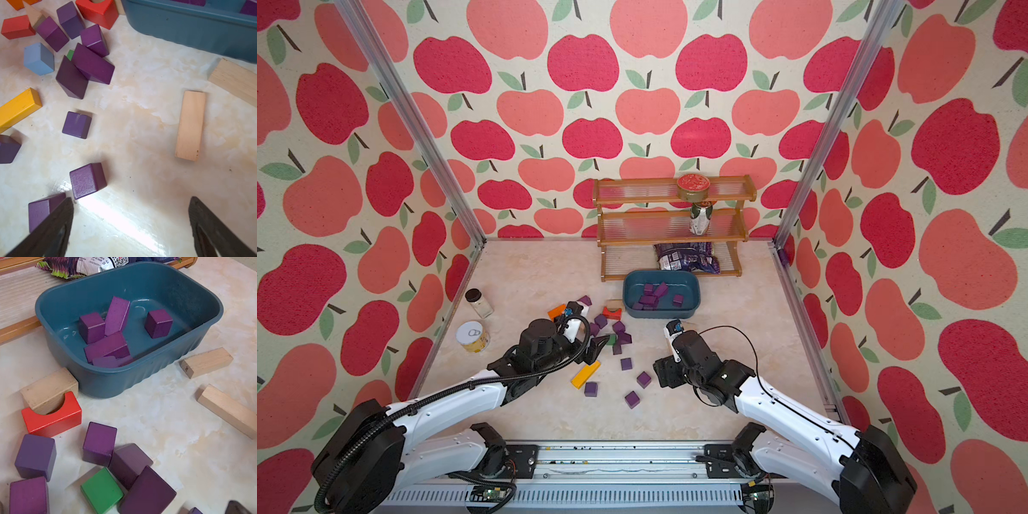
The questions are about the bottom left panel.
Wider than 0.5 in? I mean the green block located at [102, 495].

yes

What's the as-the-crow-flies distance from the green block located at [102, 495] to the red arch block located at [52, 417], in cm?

Straight line: 8.6 cm.

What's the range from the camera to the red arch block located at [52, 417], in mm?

Looks like 238 mm.

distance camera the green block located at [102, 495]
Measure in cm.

It's 20.9 cm away.

